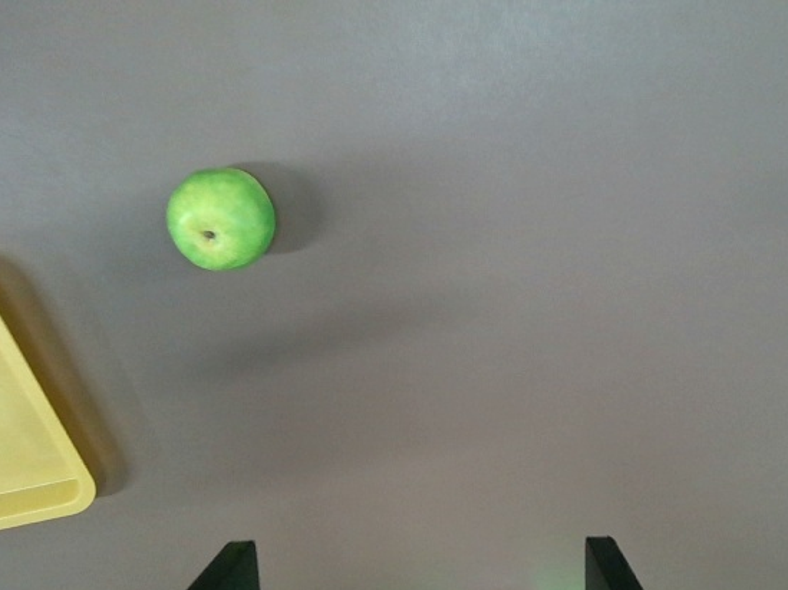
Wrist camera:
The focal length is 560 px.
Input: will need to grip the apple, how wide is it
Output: 3.0 in
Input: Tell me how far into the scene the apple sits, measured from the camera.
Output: 16.1 in
